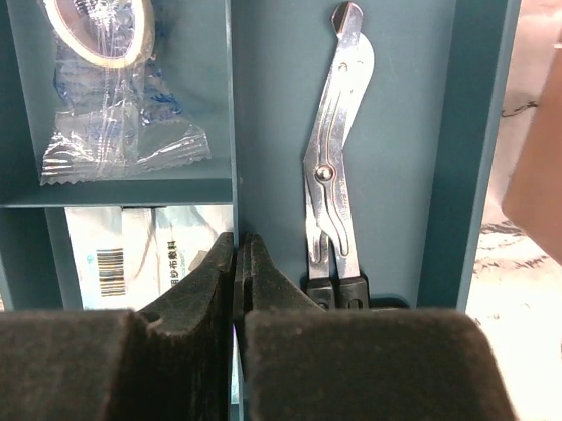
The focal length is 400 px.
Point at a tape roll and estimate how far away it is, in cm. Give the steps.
Pixel: (140, 48)
Endpoints: (46, 8), (152, 8)
Size in the image = 152 - 46 = 106 px
Real size ~ 3.1 cm
Depth = focal length * real size / size in the image = 400 * 3.1 / 106 = 11.7 cm
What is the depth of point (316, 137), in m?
0.145
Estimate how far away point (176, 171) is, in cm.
15.0
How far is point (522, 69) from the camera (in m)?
0.136
